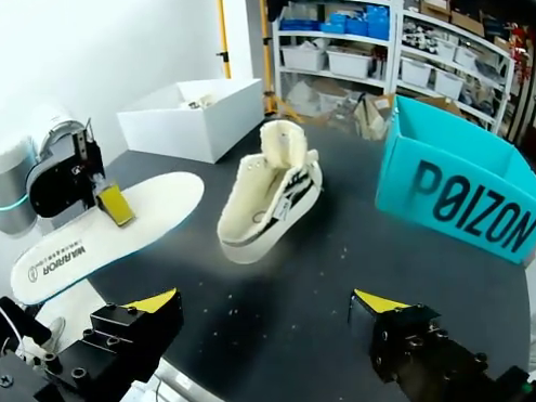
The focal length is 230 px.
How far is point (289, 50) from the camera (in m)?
1.851
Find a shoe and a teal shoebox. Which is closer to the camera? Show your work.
Shoe: at (264, 187), depth ~ 40.0 cm
Teal shoebox: at (453, 179), depth ~ 27.2 cm
Compare the depths: 27.2 < 40.0
Answer: teal shoebox
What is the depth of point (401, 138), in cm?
28.8
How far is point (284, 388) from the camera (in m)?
0.209
